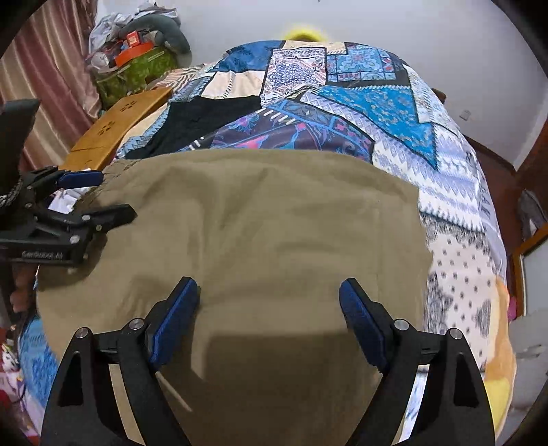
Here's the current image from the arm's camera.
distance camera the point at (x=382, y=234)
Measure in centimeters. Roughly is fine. 16
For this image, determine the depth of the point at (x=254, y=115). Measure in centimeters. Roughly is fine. 24
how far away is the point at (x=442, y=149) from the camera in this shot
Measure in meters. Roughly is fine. 0.28
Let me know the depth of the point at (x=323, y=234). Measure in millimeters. 144
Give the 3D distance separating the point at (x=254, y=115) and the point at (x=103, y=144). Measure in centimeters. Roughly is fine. 55
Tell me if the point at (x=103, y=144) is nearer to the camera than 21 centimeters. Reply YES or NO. NO
